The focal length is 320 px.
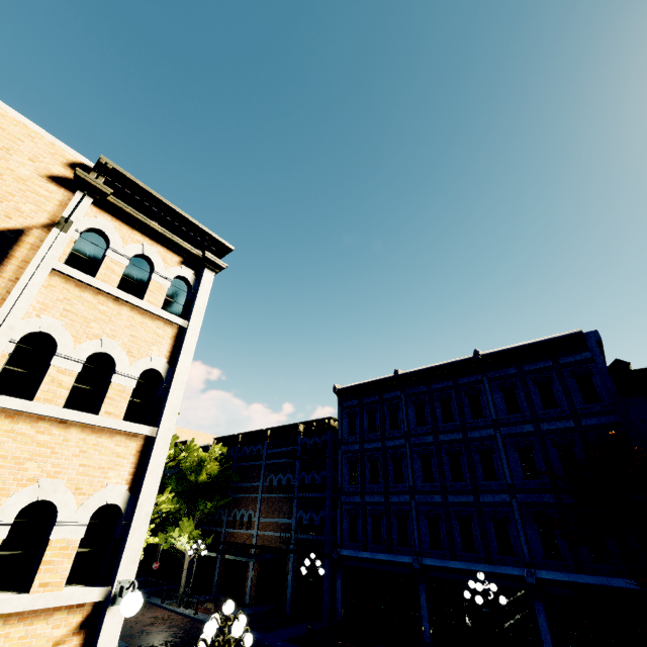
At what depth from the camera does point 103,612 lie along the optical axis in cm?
508

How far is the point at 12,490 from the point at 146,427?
6.48 feet

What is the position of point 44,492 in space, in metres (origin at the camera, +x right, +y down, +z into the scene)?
(-4.29, 2.61, 4.99)

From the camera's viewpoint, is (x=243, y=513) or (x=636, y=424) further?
(x=243, y=513)

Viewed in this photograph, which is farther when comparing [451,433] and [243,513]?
[243,513]

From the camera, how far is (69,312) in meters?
6.00

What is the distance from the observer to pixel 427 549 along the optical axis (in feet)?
53.6

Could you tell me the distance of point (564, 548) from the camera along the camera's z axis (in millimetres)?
13312

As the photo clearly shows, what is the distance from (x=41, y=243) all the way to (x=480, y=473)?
19.0 m

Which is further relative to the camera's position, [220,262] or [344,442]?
[344,442]

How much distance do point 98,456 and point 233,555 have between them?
2149 cm

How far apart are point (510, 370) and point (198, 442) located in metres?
37.8

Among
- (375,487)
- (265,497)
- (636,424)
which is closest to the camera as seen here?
(636,424)

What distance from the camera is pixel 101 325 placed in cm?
636

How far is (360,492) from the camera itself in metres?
19.7

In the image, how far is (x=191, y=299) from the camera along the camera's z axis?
815 cm

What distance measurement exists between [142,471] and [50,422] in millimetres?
1786

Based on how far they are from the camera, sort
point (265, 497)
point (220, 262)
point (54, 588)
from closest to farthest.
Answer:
point (54, 588), point (220, 262), point (265, 497)

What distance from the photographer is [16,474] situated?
4.84m

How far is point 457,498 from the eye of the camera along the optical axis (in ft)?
53.7

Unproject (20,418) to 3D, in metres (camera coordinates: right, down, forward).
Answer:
(-4.73, 1.48, 5.06)

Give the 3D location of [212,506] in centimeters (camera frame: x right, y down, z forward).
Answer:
(-796, 1320, 2327)

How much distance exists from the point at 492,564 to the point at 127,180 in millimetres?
19809
